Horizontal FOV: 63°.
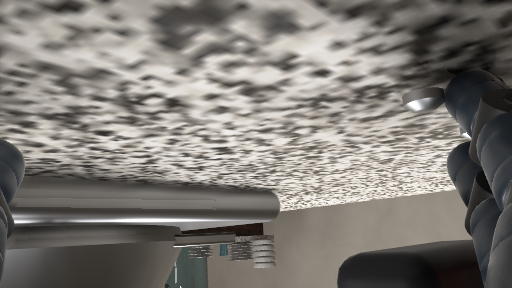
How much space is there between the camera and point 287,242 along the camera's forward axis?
4335mm

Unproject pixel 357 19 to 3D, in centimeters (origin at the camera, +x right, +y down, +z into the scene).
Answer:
(2.2, -2.7, 8.9)

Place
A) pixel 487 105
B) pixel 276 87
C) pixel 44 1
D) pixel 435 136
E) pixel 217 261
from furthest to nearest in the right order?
pixel 217 261, pixel 435 136, pixel 276 87, pixel 487 105, pixel 44 1

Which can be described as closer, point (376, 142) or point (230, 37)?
point (230, 37)

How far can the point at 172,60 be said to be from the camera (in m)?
0.10

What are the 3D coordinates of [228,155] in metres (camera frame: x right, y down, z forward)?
(-0.014, 0.006, 0.219)

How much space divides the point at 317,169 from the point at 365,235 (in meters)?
3.72

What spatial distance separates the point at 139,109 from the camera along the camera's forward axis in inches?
5.39

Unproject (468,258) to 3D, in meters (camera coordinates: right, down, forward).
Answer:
(0.068, 0.037, 0.134)

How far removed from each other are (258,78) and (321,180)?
0.772 feet

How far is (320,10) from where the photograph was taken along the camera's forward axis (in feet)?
0.28

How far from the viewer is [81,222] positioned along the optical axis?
247 millimetres

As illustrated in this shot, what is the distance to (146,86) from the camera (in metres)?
0.12

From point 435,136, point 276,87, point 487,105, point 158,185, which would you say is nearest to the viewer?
point 487,105

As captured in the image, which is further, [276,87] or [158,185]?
[158,185]

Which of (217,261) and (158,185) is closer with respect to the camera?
(158,185)

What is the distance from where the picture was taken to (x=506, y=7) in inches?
3.49

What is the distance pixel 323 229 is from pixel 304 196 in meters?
3.74

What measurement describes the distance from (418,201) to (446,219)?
26.0cm

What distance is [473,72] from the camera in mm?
119

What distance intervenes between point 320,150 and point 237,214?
0.455 ft

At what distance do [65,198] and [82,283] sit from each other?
0.185ft

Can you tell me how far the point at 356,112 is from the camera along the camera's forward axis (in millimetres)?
157
